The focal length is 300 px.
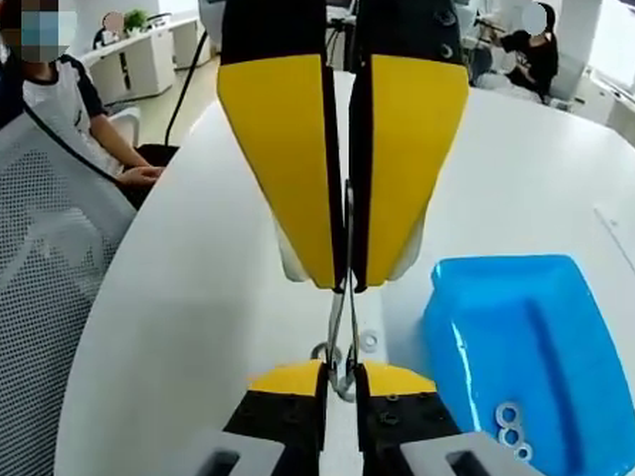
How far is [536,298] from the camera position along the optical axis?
0.621 ft

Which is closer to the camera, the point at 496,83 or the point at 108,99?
the point at 496,83

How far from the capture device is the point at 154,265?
9.04 inches

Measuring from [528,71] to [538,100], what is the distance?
0.695 ft

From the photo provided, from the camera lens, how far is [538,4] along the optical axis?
1.037 metres

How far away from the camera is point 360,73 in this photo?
52 millimetres

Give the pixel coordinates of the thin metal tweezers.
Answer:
(339,332)

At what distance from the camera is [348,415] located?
154mm

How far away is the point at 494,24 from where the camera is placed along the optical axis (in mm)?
1209

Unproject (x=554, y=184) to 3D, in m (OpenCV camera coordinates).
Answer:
(0.330, -0.073, 0.322)

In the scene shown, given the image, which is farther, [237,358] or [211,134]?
[211,134]

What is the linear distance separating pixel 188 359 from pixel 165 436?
0.186 ft

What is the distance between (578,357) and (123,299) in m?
0.345

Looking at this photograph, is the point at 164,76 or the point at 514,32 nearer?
the point at 514,32

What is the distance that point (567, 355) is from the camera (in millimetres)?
149

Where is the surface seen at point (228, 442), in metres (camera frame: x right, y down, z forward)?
(-0.022, 0.047, 0.055)

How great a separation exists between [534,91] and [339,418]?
2231 millimetres

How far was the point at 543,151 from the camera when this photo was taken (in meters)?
0.390
